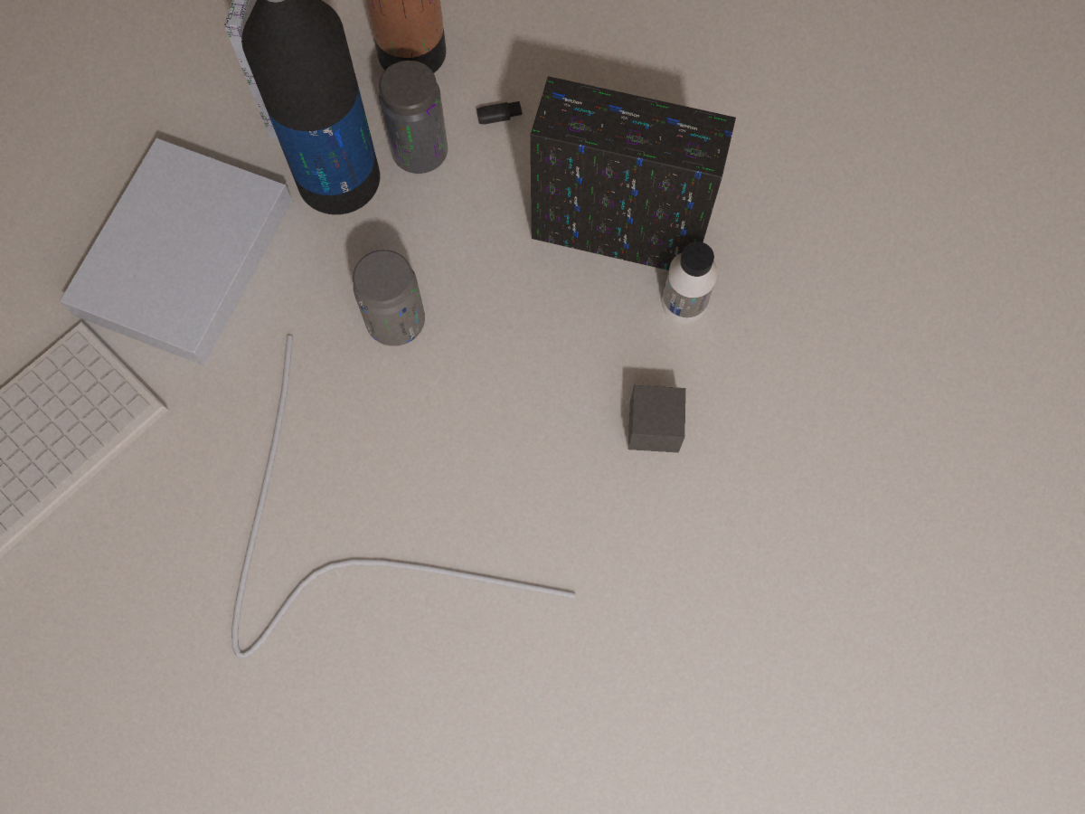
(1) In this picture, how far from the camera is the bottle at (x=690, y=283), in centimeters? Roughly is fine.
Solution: Roughly 105cm.
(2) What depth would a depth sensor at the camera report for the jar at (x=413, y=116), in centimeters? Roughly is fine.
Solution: Roughly 109cm.
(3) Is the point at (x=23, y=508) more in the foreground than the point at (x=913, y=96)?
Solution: Yes.
